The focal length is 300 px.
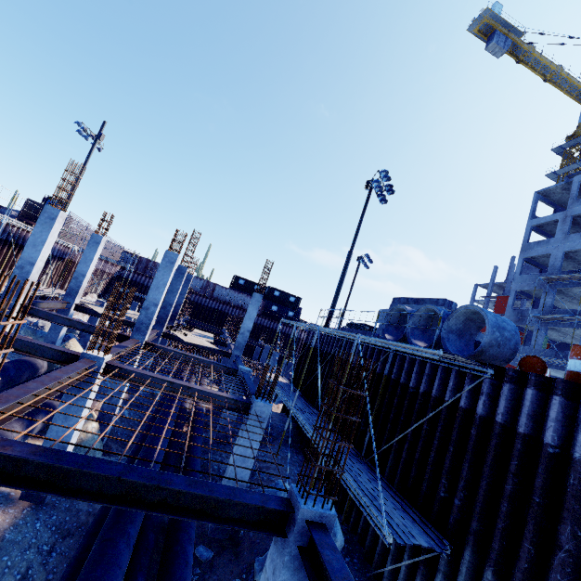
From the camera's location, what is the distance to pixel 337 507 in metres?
10.8

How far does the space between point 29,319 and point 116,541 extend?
24.6 m

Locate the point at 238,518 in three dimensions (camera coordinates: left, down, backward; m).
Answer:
(0.77, 3.36, -4.36)

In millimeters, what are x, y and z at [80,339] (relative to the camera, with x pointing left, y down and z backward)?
(14957, 3502, -21056)

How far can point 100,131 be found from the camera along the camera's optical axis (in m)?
26.4

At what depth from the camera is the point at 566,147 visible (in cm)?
4551

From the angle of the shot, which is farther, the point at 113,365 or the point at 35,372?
the point at 35,372

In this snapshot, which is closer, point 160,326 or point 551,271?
point 160,326

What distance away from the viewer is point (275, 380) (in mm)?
9713

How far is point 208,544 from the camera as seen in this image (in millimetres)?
8438

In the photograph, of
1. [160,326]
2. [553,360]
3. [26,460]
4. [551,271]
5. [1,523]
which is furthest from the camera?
[551,271]

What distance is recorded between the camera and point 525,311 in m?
31.6

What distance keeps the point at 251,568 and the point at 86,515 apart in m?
4.57

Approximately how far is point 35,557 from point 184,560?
11.2ft

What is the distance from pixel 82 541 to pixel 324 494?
17.1ft

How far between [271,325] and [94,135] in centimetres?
3006

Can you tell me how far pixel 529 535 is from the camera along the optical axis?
5366mm

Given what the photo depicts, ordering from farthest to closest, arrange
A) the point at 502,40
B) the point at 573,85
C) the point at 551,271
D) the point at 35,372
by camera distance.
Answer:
the point at 573,85 → the point at 502,40 → the point at 551,271 → the point at 35,372

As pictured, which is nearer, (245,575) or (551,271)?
(245,575)

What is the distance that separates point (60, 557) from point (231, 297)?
39.3 m

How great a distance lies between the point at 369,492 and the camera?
25.8 feet

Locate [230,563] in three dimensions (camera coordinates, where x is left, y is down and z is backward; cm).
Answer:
(162, 736, -799)

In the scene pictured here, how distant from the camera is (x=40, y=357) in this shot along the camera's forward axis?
8.00 meters
